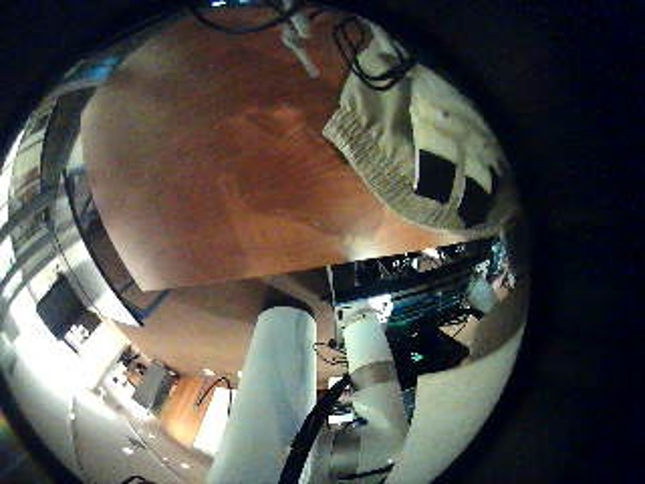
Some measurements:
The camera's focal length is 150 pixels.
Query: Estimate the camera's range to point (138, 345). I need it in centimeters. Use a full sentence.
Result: Point (138, 345) appears at a camera distance of 370.1 cm.
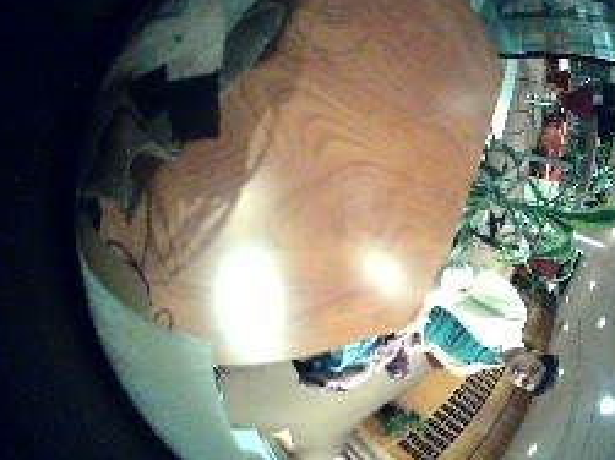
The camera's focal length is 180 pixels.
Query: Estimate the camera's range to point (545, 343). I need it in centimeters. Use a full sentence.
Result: Point (545, 343) appears at a camera distance of 163.8 cm.
